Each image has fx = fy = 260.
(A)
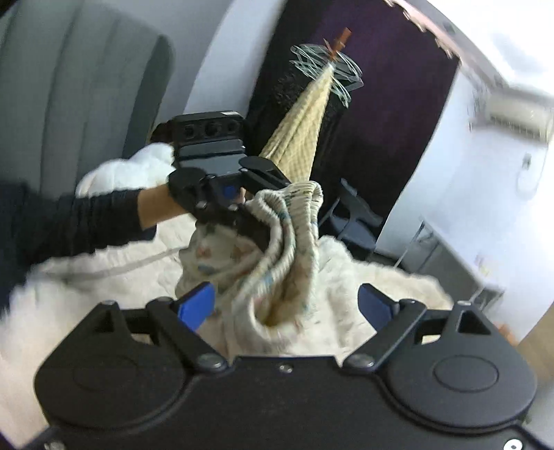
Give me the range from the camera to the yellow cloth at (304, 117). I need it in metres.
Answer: around 1.43 metres
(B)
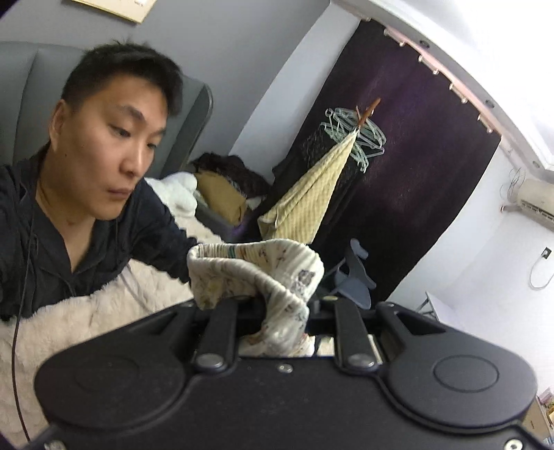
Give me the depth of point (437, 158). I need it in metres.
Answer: around 2.01 metres
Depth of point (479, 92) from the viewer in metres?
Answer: around 1.51 metres
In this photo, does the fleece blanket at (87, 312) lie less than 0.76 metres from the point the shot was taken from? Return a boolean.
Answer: true
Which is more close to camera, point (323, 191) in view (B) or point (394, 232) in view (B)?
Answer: point (323, 191) in view (B)
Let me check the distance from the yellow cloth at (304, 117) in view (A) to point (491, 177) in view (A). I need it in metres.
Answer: around 2.00 metres
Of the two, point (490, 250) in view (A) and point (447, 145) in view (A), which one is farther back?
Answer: point (447, 145) in view (A)
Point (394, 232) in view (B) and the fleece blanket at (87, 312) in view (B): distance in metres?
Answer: around 2.37 metres
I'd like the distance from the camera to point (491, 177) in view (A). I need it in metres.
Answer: around 1.93 metres
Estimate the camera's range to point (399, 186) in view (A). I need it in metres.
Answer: around 2.37 metres
